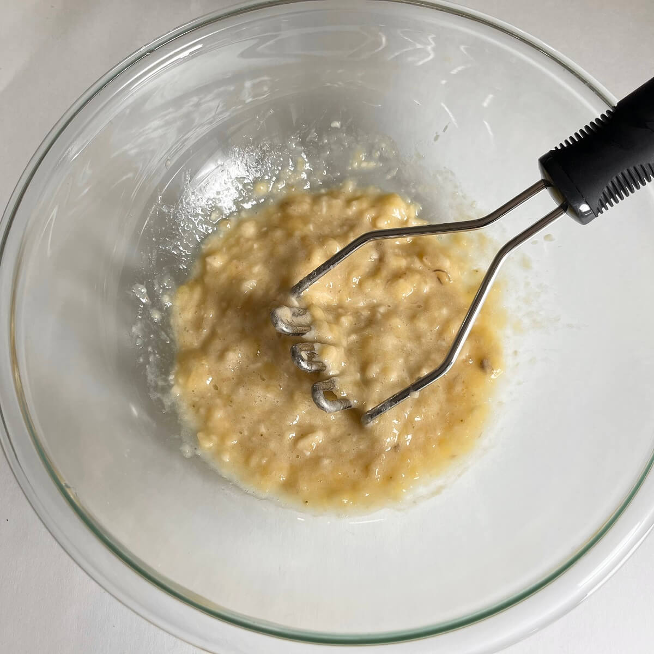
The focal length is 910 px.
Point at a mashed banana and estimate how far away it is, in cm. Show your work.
Pixel: (356, 347)
Edges: (177, 295), (486, 407)
Span in the image = sqrt((486 - 177)**2 + (407 - 295)**2) = 329 px
Actual span ~ 15.0 cm
Depth = focal length * actual span / span in the image = 910 * 15.0 / 329 = 41.5 cm
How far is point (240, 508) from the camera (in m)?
0.399
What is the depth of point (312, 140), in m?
0.446
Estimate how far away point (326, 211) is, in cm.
43.7
